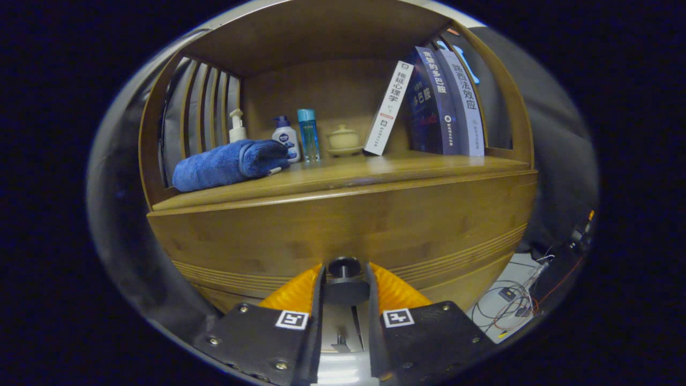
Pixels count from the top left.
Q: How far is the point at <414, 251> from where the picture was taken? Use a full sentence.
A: Measured from the camera, the point at <414, 251> is 13.6 cm away.
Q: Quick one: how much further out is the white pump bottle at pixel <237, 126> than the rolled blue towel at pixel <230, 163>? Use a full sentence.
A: Behind the rolled blue towel at pixel <230, 163>, at a greater camera distance, sits the white pump bottle at pixel <237, 126>, by 15.7 cm.
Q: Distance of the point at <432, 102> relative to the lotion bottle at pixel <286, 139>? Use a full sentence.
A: The straight-line distance between the lotion bottle at pixel <286, 139> and the point at <432, 102> is 32.5 cm.
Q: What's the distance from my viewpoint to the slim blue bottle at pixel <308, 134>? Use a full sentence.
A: The image puts the slim blue bottle at pixel <308, 134> at a depth of 36.6 cm.
